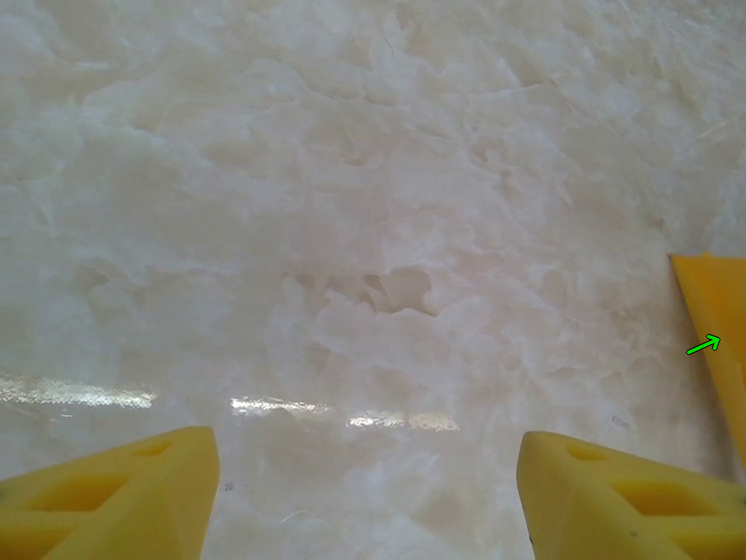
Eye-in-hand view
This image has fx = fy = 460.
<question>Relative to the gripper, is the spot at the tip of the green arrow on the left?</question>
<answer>No.</answer>
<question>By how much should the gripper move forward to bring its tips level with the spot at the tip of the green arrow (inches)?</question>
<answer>7.0 inches.</answer>
